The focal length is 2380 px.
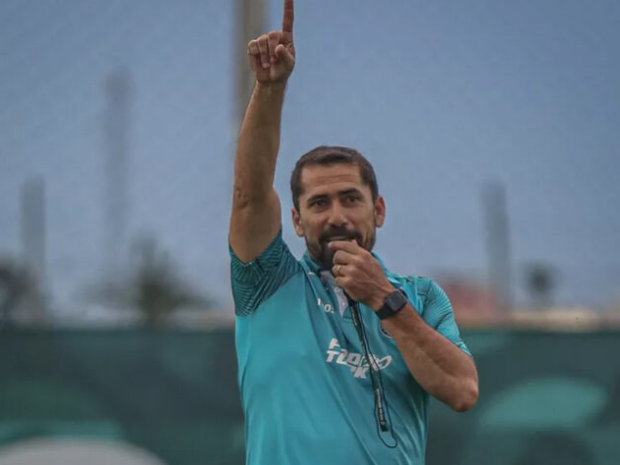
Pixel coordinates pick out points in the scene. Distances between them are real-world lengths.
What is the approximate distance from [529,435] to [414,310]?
1293cm

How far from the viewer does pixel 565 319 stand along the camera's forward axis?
68.9ft

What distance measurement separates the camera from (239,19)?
15.5 m

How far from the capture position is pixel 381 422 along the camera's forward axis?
6256 millimetres

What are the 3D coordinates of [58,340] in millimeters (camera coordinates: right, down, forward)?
(-1999, 861, 18874)

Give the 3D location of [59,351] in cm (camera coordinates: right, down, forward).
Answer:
(-199, 95, 1884)

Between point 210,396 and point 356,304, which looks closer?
point 356,304

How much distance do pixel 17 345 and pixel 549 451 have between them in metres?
4.32

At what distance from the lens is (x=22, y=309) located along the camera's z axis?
65.4ft

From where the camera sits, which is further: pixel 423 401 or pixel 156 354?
pixel 156 354

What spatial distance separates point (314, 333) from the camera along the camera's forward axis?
641 centimetres

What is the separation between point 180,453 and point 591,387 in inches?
134

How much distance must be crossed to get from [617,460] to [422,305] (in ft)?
41.1

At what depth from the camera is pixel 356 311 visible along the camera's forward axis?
6579 mm

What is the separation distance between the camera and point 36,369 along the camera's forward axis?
61.5 ft

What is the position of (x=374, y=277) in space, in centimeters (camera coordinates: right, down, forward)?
(17, 12, 622)

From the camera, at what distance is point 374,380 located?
6.32 meters

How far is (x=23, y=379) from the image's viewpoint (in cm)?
1868

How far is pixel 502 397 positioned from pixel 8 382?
12.9ft

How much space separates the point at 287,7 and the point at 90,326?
42.3 ft

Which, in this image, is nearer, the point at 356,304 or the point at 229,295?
the point at 356,304
